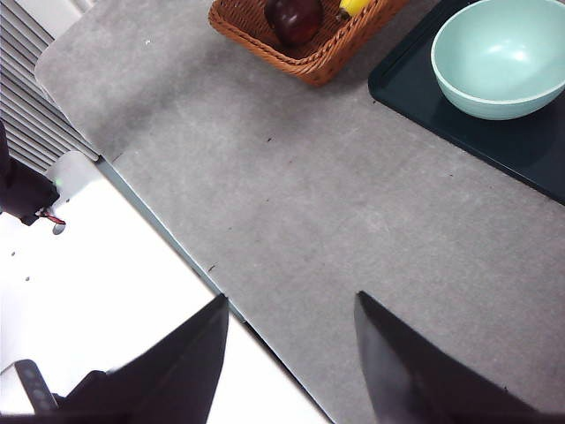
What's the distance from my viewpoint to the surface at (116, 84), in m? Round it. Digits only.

0.59

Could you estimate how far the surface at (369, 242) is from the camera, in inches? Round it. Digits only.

14

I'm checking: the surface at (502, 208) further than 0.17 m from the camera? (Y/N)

Y

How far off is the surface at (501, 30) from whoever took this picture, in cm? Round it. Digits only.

38

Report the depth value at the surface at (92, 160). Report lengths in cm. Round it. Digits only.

54

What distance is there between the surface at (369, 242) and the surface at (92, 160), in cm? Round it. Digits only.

40

